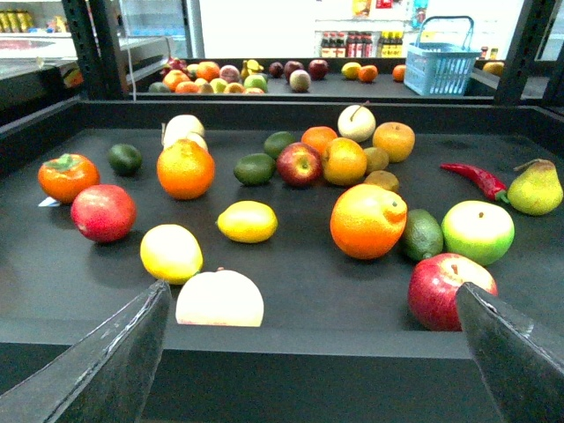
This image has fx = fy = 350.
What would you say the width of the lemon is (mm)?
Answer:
59 millimetres
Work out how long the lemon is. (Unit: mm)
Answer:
89 millimetres
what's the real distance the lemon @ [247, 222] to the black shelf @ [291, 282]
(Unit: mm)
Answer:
107 millimetres
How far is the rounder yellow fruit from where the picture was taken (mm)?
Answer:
416 millimetres
